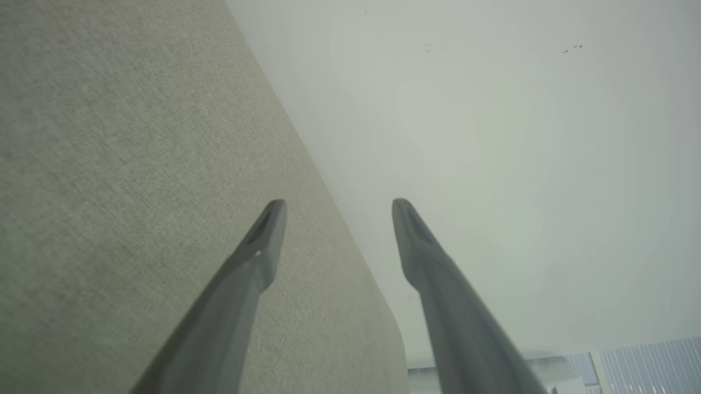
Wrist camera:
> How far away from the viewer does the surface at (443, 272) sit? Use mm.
Roughly 72 millimetres from the viewpoint.
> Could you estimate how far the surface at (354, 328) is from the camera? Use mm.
398 millimetres.
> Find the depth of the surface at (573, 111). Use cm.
Maybe 56 centimetres.
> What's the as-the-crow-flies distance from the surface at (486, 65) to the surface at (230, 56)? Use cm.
48 centimetres or so.
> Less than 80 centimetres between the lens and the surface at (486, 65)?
Yes.
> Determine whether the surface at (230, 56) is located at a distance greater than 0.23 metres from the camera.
Yes.
